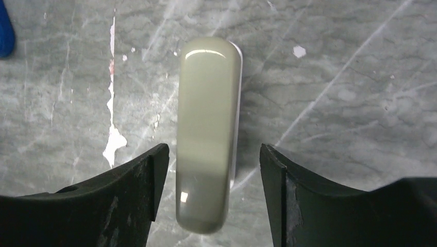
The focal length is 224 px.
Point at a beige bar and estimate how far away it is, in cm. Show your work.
Position in the image: (208, 103)
Edge pixels: (200, 233), (213, 37)
Span in the image = √((213 - 200)² + (233 - 37)²) = 196 px
Physical span ≈ 10.3 cm
Depth = focal length · physical span / span in the image = 224 · 10.3 / 196 = 11.8 cm
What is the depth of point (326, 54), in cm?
12.9
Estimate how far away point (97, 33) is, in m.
0.15
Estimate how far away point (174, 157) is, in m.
0.17
